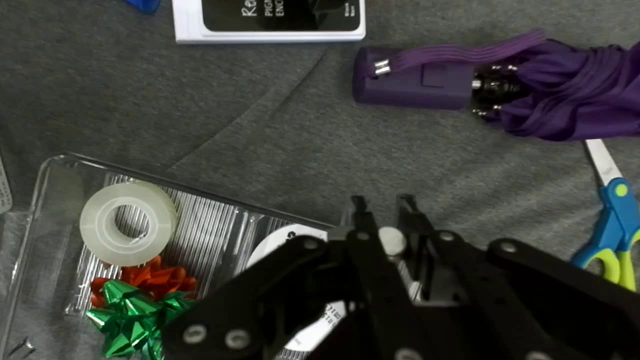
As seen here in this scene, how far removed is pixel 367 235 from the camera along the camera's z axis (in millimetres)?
127

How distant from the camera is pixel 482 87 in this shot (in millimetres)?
252

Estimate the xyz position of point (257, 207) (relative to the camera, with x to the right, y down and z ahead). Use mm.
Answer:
(-43, 18, 256)

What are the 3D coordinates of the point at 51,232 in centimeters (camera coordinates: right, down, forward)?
(-17.3, 3.3, 23.8)

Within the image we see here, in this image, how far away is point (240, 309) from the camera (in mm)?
90

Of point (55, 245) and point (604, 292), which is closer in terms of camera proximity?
point (604, 292)

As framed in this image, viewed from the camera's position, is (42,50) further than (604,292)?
Yes

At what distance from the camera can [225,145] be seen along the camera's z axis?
24.6cm

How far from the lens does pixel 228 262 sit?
25.7 cm

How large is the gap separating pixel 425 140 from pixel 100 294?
236mm

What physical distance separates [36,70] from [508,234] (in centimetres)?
35.0

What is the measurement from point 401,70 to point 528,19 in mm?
130

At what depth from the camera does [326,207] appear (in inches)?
10.44

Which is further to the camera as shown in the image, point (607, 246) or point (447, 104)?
point (607, 246)

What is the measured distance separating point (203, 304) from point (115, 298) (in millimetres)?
148

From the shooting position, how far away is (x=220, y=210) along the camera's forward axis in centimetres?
25.1

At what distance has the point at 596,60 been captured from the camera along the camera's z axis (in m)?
0.232
